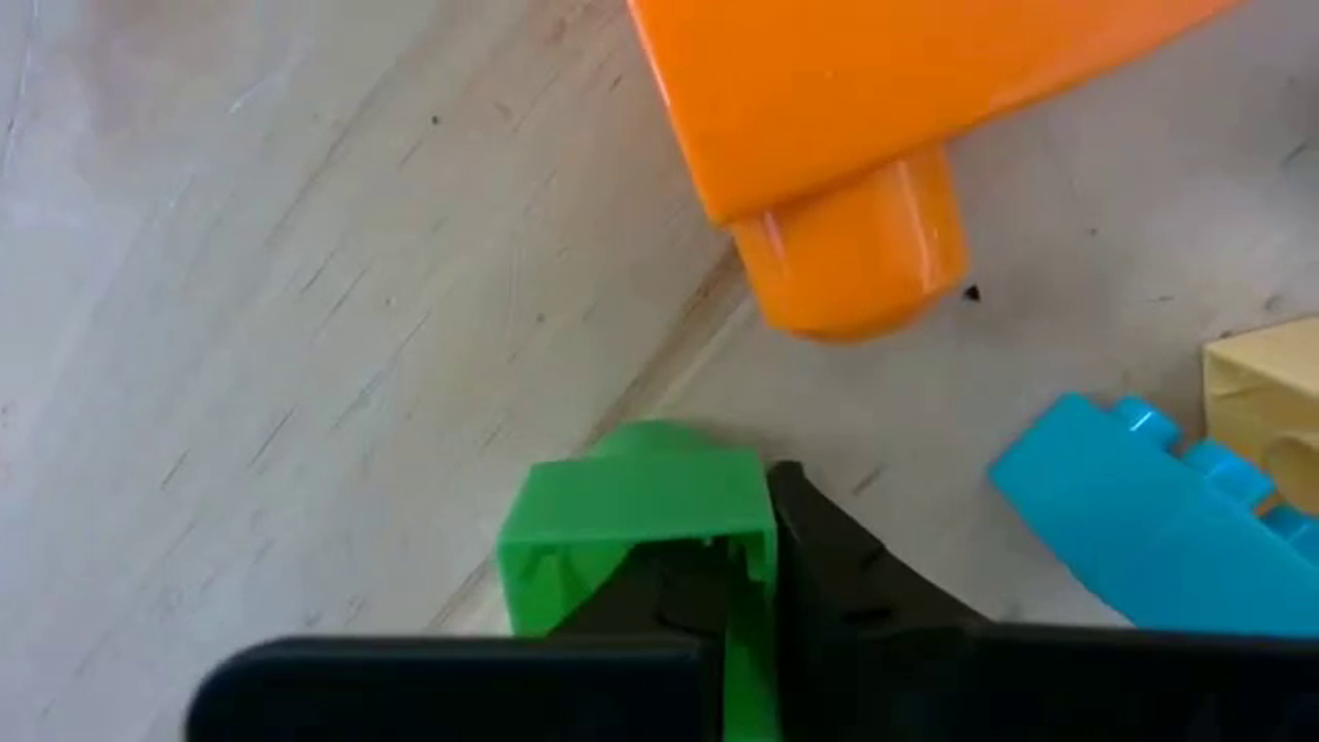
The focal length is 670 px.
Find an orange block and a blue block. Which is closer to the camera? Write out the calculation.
Orange block: pixel (821, 91), depth ~ 6.2 cm
Blue block: pixel (1142, 514), depth ~ 8.3 cm
Depths: 6.2 < 8.3
Closer to the camera: orange block
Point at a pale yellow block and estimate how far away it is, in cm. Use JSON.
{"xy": [1262, 363], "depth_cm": 9.2}
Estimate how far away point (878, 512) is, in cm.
11.4
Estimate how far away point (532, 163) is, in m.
0.10
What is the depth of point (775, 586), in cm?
7.6
